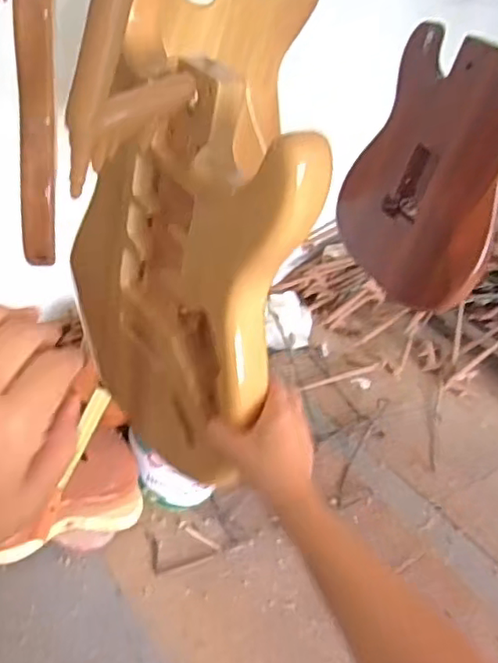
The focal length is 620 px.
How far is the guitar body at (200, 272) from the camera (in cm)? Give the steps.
Endpoints: (240, 81), (132, 428)
True span: about 34.5 cm
Span in the image = sqrt((240 - 132)^2 + (428 - 81)^2) = 363 px
Depth = focal length * true span / span in the image = 620 * 34.5 / 363 = 58.9 cm
